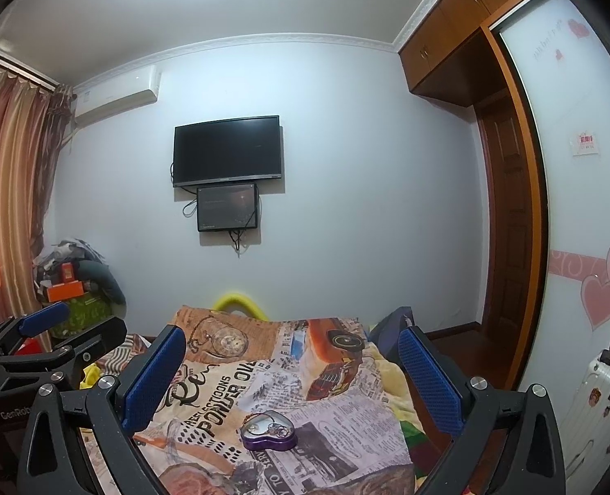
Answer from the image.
> depth of the spot at (x=307, y=298)
A. 1.71 m
B. 3.13 m
C. 5.72 m
D. 10.47 m
A.
> Need to know if the spot at (x=207, y=388) is further from the camera than the spot at (x=143, y=290).
A. Yes
B. No
B.
> Give the depth of the spot at (x=220, y=119) relative to the camera.
A. 2.67 m
B. 1.50 m
B.
> How far does the spot at (x=151, y=111) lie from the point of view of this shot?
A. 1.48 m
B. 0.67 m
C. 0.99 m
A.
> Report the depth value at the spot at (x=299, y=55).
A. 2.55 m
B. 1.57 m
C. 0.96 m
B.
> How far away does the spot at (x=107, y=142) sit from the point where this was shot?
A. 2.60 m
B. 0.81 m
C. 1.45 m
D. 0.45 m
C.
> Please compute the straight-line distance between the spot at (x=151, y=111) and the spot at (x=107, y=142).
A. 0.24 m
B. 0.46 m
B.
> Estimate, in the real 3D scene, the distance from the spot at (x=143, y=290) to the spot at (x=307, y=298).
A. 0.55 m
B. 1.21 m
B.
